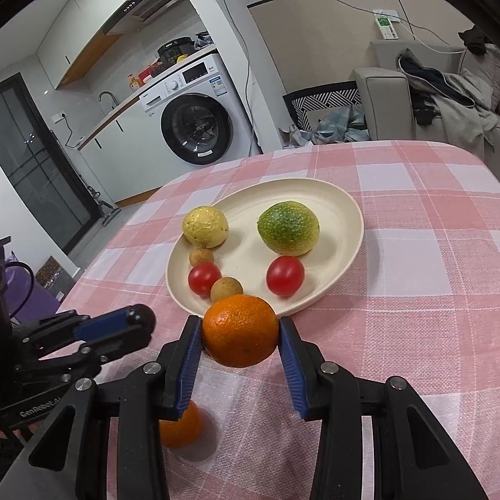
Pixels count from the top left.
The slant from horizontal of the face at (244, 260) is 1 deg.
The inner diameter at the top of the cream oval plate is 19 cm.
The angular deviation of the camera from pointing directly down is 52 deg.
